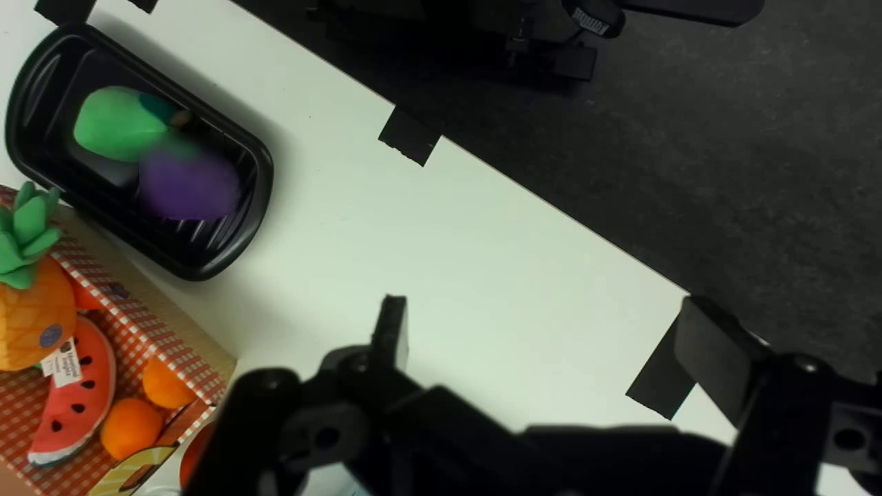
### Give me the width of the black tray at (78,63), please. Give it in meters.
About 0.147 m.

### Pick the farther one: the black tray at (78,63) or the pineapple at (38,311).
The black tray.

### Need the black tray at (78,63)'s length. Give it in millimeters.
About 256 mm.

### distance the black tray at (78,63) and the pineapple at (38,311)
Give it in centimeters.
About 23.7 cm.

